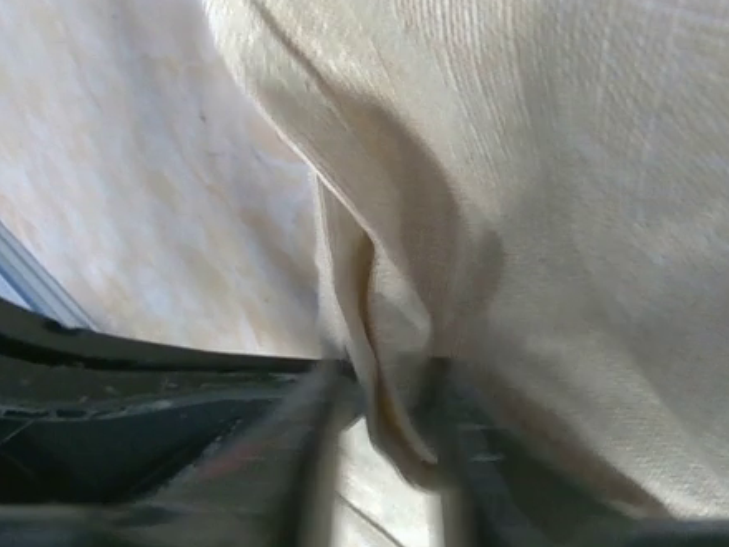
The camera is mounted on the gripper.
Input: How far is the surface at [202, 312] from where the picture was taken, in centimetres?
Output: Roughly 27.5cm.
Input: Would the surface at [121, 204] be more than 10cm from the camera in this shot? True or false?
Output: True.
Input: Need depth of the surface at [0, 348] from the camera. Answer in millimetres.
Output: Roughly 168mm.
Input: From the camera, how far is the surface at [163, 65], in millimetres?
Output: Around 198mm.
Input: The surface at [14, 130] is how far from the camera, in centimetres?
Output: About 33.0cm.
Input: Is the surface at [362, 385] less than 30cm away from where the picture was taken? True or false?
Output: True.
